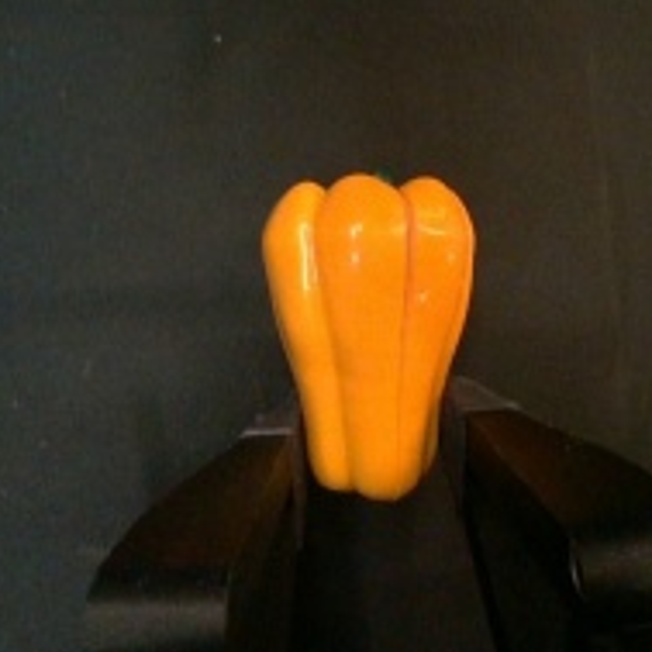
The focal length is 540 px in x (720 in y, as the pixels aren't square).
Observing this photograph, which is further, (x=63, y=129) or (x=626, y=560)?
(x=63, y=129)

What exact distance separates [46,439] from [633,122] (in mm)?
200

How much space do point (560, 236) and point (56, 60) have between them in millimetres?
158

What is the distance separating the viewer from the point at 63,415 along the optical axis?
0.15 m

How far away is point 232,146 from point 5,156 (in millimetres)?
61

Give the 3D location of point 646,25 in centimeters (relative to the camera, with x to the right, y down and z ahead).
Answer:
(11.3, -7.9, 18.1)

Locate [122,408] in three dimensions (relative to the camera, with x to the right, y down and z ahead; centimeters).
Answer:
(-5.7, 1.7, 15.5)

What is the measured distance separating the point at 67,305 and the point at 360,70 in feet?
0.33

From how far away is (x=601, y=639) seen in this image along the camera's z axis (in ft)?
0.22

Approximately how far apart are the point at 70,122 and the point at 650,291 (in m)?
0.19

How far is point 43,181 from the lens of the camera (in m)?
0.15

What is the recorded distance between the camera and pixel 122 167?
157 millimetres

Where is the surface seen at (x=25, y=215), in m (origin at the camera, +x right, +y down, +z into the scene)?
(-0.082, -0.023, 0.154)

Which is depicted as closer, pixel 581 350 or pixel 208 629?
pixel 208 629

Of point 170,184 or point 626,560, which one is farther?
point 170,184

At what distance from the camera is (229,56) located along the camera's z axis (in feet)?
0.53

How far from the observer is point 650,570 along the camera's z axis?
0.225 feet

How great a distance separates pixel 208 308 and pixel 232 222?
0.066 feet

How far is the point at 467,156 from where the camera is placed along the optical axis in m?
0.17

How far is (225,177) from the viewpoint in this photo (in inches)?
6.33

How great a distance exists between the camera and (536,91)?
0.17 m
